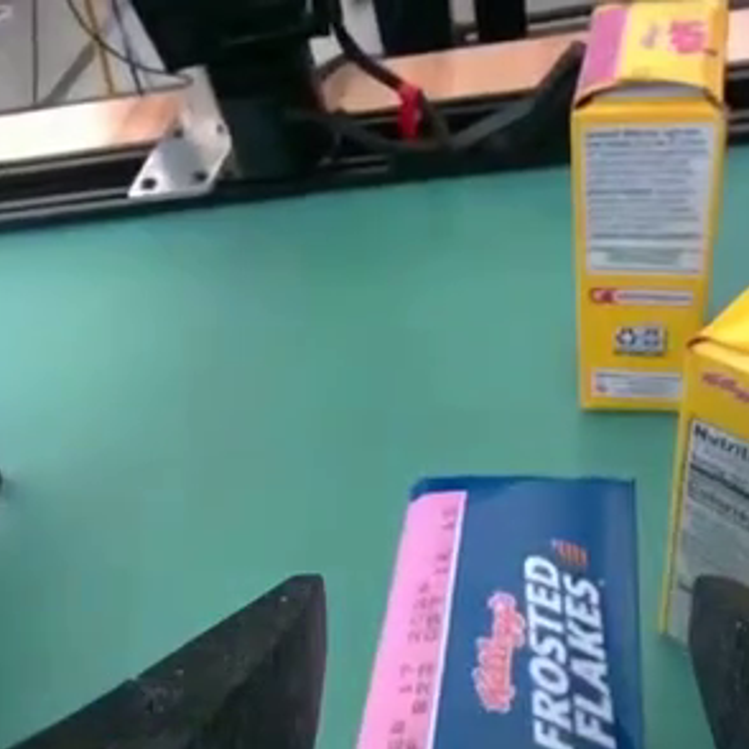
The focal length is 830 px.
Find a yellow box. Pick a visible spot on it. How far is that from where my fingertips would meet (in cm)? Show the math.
Where the fingertips would meet: pixel (513, 611), depth ≈ 11.0 cm
Yellow box: pixel (650, 118), depth ≈ 22.5 cm
Ahead = object depth - fingertip depth = 22.5 - 11.0 = 11.5 cm
Right of the fingertips ≈ 4.9 cm
Down from the fingertips ≈ -11.5 cm
Distance = √(ahead² + right² + down²) = √(11.5² + 4.9² + (-11.5)²) = 17.0 cm
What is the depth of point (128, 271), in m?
0.432
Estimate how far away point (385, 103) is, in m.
0.482
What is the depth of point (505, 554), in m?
0.134
